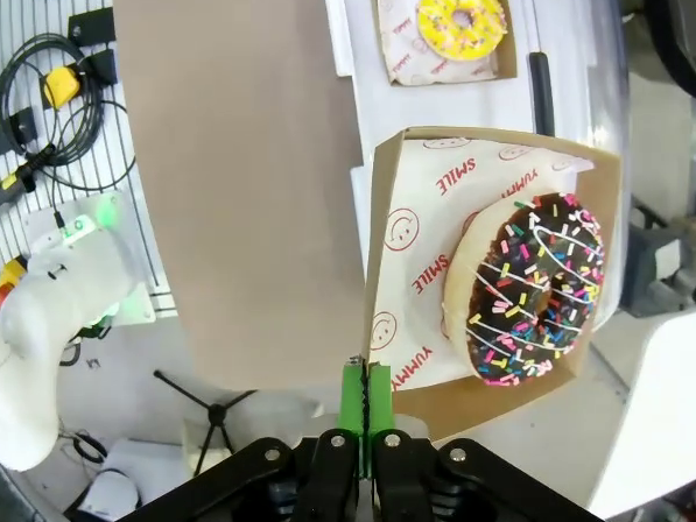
What's the camera's distance to the sprinkled chocolate donut seen at (535, 290)? (Unit: m)
0.17m
How far from the camera would you say the surface at (55, 503) is? (Unit: m)
2.06m
What depth does the camera see the surface at (139, 505) at? (Unit: m)
1.43m
Work out whether the surface at (328, 43) or the surface at (575, 444) is the more distant one.
the surface at (575, 444)
Please compute the straight-line distance between the sprinkled chocolate donut seen at (535, 290) and the surface at (86, 378). (Unit: m)
2.06m
